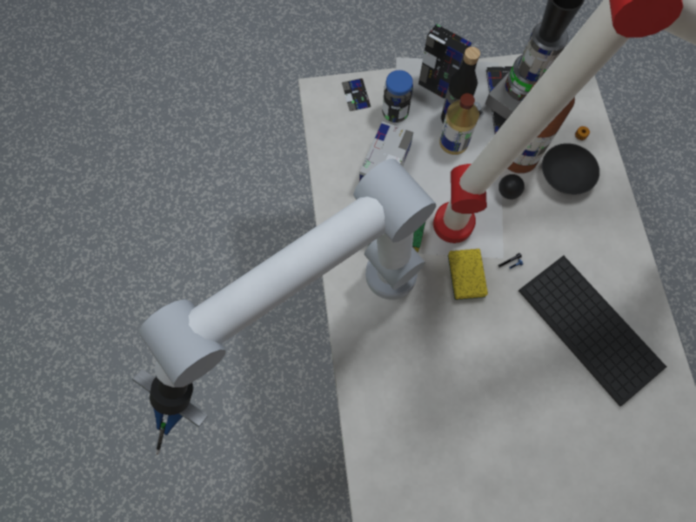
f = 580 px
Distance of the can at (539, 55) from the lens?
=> Around 1.2 metres.
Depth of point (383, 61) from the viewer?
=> 2.3 metres or so.
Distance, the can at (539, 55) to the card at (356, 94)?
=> Estimated: 0.4 metres.
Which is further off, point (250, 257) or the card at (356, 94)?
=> Point (250, 257) is further away.
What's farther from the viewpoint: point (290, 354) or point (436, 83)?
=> Point (290, 354) is the farther one.
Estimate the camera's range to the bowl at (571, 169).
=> That's 1.3 metres.
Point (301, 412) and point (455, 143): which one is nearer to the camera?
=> Point (455, 143) is nearer the lens.
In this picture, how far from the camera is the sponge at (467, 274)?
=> About 1.2 metres.
